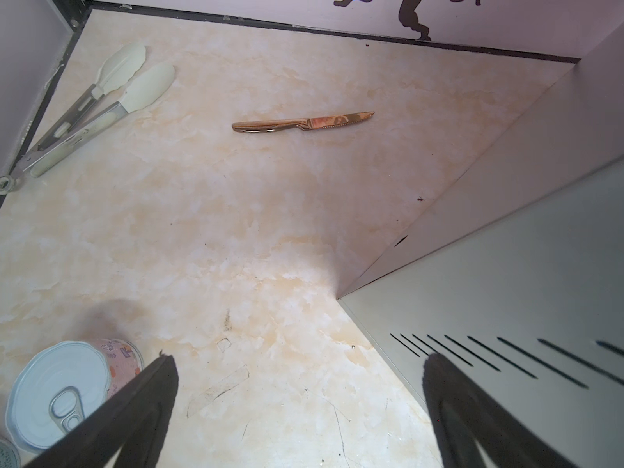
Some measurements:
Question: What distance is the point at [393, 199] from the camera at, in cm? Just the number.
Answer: 36.6

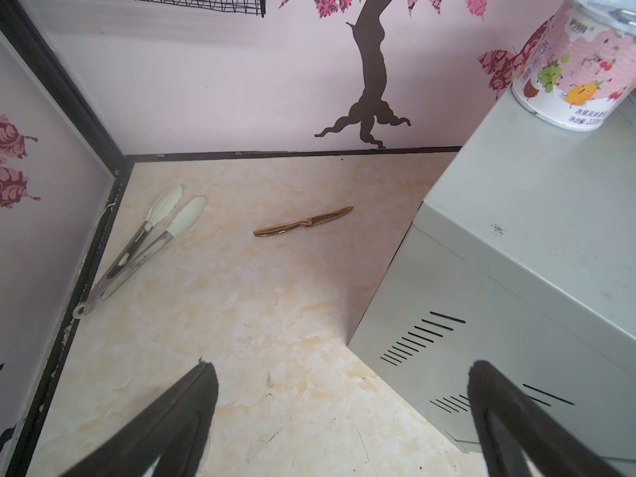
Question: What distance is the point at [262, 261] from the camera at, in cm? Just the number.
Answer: 51.3

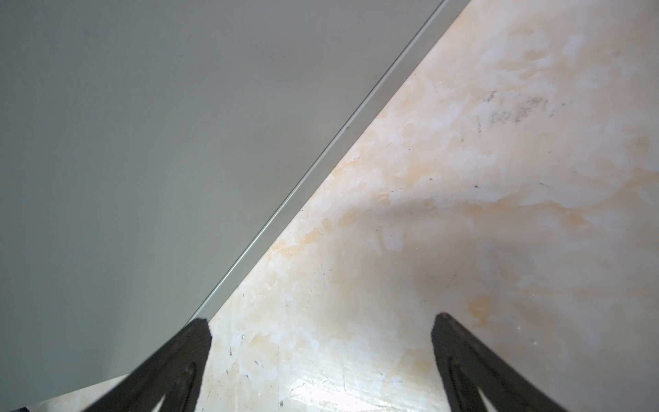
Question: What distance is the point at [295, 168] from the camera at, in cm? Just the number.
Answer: 16.3

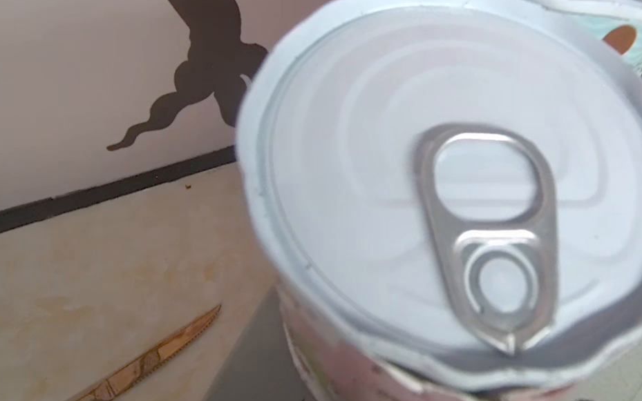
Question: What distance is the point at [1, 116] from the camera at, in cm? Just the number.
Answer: 51.6

